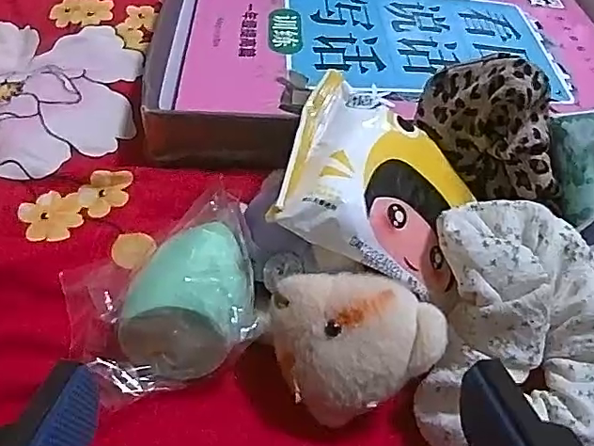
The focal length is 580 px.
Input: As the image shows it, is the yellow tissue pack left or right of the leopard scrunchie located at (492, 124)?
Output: left
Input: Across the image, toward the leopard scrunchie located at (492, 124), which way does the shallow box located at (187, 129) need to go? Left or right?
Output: right
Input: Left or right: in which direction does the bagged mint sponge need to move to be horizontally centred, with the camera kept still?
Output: right
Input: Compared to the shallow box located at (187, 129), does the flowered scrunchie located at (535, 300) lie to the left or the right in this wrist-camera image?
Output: right
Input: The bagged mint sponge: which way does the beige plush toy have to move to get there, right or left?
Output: left
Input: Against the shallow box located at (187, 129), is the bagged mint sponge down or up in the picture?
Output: down
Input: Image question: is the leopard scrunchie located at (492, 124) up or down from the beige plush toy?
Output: up
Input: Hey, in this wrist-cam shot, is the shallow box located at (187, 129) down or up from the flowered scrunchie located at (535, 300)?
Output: up
